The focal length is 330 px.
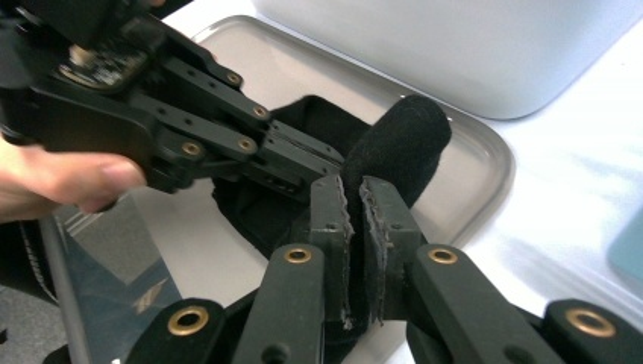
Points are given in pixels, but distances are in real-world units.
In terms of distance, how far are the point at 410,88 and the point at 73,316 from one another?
0.776 ft

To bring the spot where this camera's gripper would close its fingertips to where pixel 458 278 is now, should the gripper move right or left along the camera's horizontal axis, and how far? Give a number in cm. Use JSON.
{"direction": "right", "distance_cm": 1.7}

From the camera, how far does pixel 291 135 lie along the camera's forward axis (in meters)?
0.146

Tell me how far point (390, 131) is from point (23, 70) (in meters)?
0.117

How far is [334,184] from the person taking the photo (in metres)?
0.097

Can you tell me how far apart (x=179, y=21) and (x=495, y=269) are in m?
0.393

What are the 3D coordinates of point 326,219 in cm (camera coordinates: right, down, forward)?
(0.2, 0.8, 7.8)

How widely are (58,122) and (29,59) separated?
0.021 meters

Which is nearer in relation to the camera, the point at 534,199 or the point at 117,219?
the point at 534,199

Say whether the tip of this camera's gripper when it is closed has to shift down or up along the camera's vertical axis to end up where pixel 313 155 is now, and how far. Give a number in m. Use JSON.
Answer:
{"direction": "up", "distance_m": 0.020}

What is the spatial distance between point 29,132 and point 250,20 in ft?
0.829

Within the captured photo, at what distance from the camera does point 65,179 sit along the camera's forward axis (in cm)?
11.7

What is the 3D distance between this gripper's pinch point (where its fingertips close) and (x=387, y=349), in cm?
6.5

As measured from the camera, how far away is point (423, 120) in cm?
9.8

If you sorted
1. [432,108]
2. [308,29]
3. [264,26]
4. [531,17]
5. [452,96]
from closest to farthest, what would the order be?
[432,108] → [531,17] → [452,96] → [308,29] → [264,26]

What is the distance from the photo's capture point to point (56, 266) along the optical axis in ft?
0.666

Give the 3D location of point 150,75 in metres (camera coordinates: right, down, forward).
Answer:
(-0.072, -0.046, 0.139)

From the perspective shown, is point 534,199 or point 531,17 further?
point 534,199

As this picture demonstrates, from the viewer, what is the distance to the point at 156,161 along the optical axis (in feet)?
0.413

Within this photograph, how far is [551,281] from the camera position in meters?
0.133

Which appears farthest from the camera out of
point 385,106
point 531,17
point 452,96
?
point 385,106

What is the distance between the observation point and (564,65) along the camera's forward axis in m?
0.153

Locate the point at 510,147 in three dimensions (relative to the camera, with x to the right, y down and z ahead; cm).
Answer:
(10.0, -1.8, 17.2)

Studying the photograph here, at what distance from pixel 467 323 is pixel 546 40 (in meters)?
0.138

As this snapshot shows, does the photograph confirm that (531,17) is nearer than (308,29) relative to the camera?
Yes

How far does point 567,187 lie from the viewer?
0.152m

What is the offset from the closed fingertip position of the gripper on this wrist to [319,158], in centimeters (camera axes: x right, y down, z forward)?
(-0.9, -1.9, 3.2)
